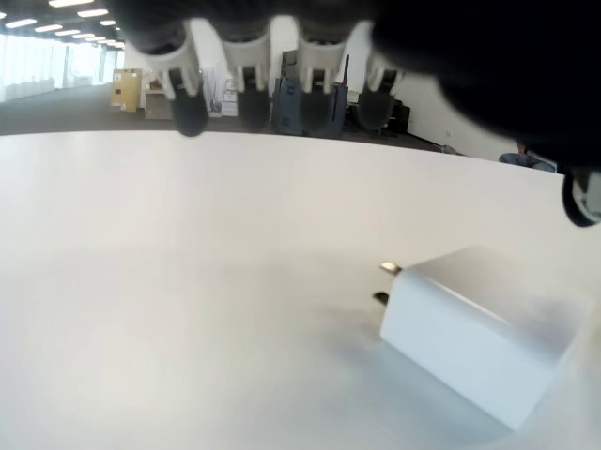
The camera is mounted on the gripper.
<question>Tell me: the point at (472,401) or the point at (152,238), which is nearer the camera?</question>
<answer>The point at (472,401) is closest.</answer>
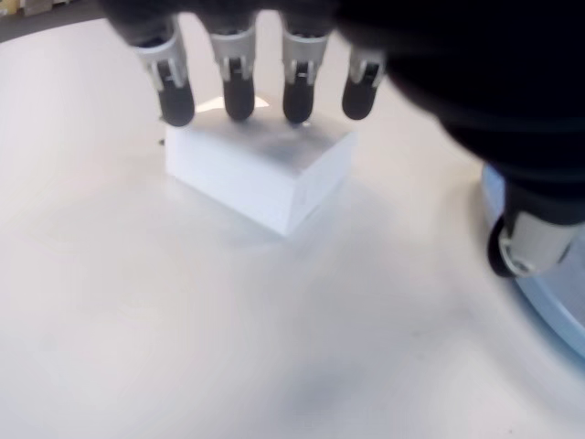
<question>Tell me: the small white block seen at (261,173) or the point at (464,160), which is nearer the camera?</question>
<answer>The small white block seen at (261,173) is closest.</answer>
